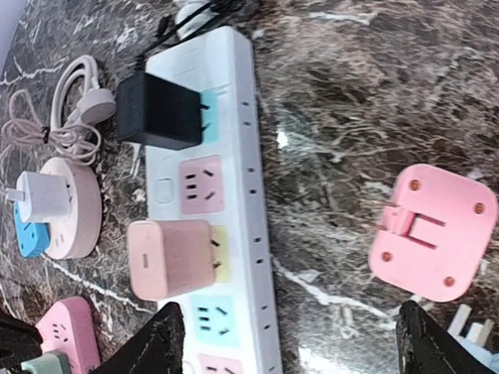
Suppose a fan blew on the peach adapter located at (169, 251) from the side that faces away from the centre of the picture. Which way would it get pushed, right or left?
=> right
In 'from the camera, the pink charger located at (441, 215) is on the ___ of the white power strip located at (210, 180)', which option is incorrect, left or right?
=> left
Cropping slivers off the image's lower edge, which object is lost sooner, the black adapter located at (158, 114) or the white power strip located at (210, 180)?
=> the white power strip
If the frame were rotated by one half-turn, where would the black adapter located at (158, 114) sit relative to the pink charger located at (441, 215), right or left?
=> right
